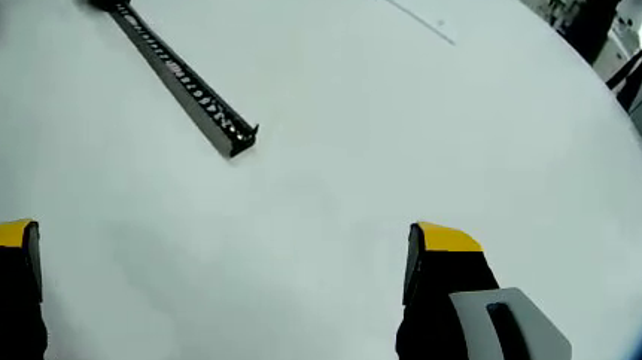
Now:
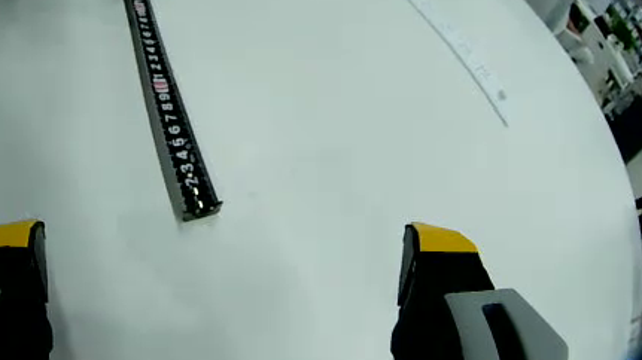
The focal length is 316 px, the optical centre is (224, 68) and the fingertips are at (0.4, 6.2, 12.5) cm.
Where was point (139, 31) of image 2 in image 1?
[137, 37]
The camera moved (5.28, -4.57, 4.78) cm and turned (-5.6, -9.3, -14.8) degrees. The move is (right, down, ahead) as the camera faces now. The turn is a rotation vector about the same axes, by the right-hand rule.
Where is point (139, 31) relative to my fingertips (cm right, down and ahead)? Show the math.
Same point in image 1: (137, 37)
Lens distortion: small
Corrected for the turn = (137, 37) rotated by (5.6, 9.3, 14.8) degrees = (203, -8)
Shift in x = 203 - 139 = 64 px
Pixels from centre = 203 - 224 = -21 px
Depth = (focal length * move right - pixels from centre * move ahead) / shift = (316 * 5.28 - (-21) * 4.78) / 64 = (1668.48 - (-100.38)) / 64 = 1768.86 / 64 = 27.6 cm
Right of the camera ~ -7.7 cm
Down from the camera ~ -3.3 cm
Offset = (right, down, depth) - fingertips = (-7.7, -3.3, 27.6) - (0.4, 6.2, 12.5) = (-8.1, -9.5, 15.1) cm
Between the fingers? no
